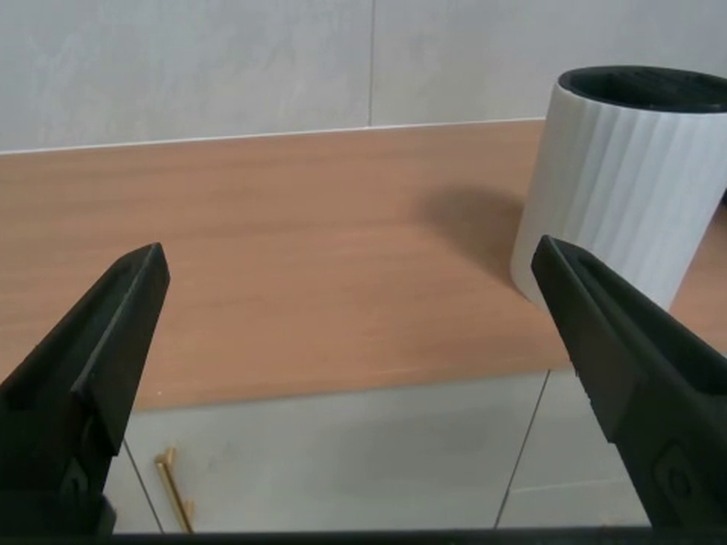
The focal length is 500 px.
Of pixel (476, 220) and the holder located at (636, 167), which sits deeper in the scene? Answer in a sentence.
Comparing how far pixel (476, 220) and the holder located at (636, 167) are from the camera, the farther is pixel (476, 220).
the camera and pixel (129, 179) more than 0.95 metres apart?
no
